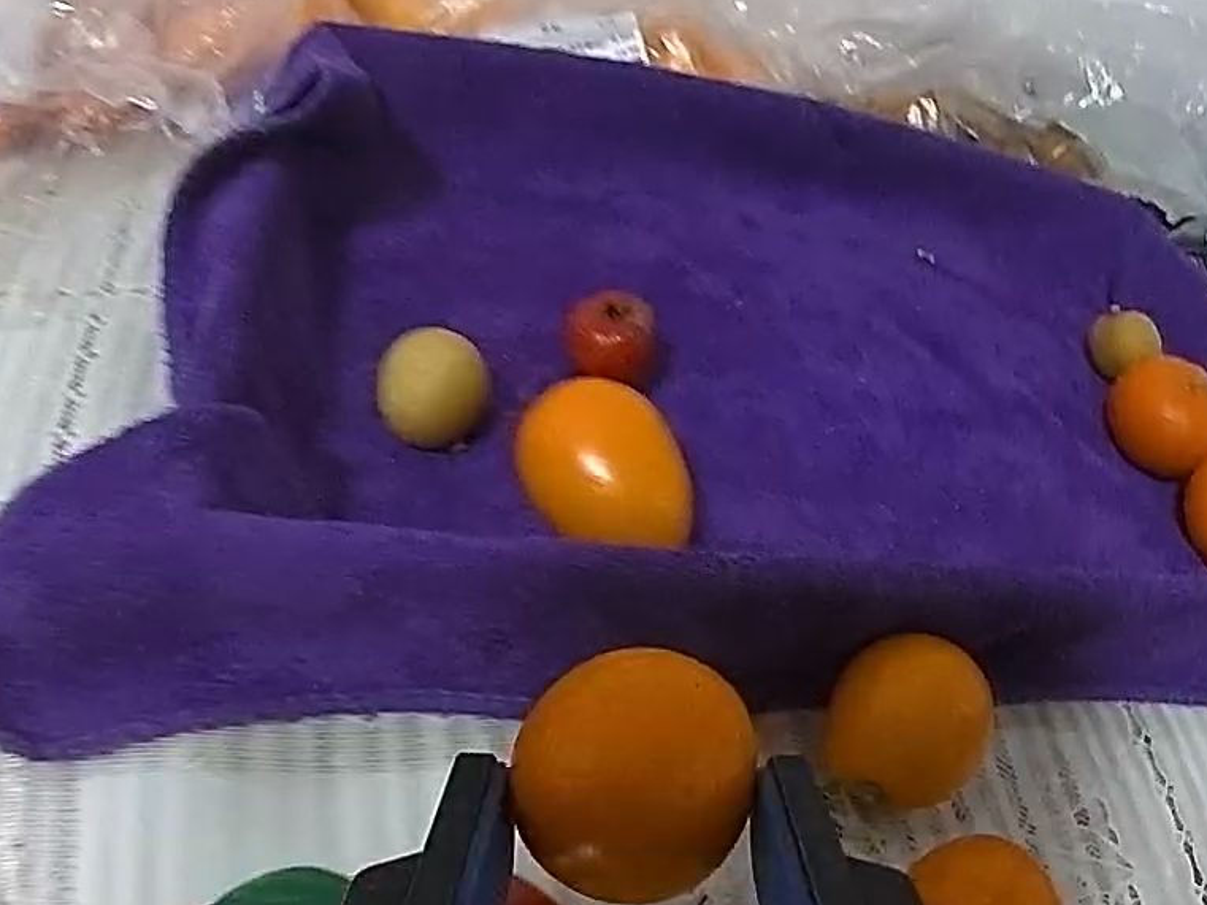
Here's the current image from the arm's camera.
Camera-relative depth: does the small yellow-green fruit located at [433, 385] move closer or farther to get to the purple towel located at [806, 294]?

farther

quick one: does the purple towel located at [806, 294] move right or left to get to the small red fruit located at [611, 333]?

left

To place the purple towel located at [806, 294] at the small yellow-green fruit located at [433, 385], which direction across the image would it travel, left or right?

left

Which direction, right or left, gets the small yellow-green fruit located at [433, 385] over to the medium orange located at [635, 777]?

right

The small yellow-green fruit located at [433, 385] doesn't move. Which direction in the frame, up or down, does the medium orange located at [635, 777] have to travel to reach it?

up

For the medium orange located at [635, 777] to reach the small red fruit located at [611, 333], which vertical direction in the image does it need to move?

up

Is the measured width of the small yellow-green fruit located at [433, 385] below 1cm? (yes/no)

no

